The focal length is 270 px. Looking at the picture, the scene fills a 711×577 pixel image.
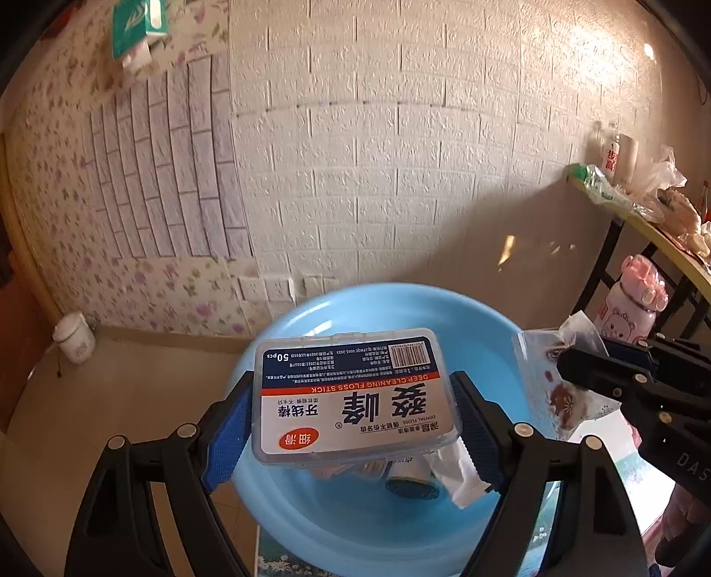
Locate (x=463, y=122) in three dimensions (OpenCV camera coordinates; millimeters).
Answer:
(250, -413, 496)

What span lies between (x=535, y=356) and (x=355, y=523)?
0.179 m

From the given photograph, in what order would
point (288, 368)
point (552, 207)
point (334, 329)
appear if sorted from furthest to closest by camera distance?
point (552, 207) > point (334, 329) > point (288, 368)

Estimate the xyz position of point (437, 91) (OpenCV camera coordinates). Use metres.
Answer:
(0.182, -0.467, 0.455)

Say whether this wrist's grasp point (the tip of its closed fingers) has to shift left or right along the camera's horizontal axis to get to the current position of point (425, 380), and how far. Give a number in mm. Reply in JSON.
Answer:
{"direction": "right", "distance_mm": 27}

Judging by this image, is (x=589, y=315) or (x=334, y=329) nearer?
(x=334, y=329)

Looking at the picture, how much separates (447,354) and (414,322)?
0.049 m

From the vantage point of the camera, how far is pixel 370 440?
0.287 feet

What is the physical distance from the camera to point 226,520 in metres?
0.552

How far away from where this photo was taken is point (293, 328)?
23.7 cm

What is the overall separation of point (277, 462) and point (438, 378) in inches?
2.70

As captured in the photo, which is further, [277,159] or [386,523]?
[277,159]

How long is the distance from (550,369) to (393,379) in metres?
0.085

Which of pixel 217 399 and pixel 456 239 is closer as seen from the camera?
pixel 456 239

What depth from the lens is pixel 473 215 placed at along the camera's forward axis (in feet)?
2.110

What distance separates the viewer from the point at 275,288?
817mm

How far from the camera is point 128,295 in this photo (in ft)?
2.831

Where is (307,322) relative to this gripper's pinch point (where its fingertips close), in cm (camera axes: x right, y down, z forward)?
(-4.3, -1.6, 11.6)

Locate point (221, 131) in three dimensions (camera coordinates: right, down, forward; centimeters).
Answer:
(-32.7, -41.8, 51.8)

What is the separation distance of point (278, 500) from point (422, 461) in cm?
10.4

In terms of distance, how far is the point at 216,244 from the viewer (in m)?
0.723

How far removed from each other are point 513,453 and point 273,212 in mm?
710

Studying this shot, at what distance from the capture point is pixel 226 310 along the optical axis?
886 mm

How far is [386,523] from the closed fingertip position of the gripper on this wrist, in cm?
14.7

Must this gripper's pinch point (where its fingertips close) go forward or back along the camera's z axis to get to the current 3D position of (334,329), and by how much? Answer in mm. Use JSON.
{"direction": "forward", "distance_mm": 133}

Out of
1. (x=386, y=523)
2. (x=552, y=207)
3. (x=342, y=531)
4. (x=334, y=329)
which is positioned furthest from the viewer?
(x=552, y=207)

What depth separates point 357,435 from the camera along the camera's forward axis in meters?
0.089
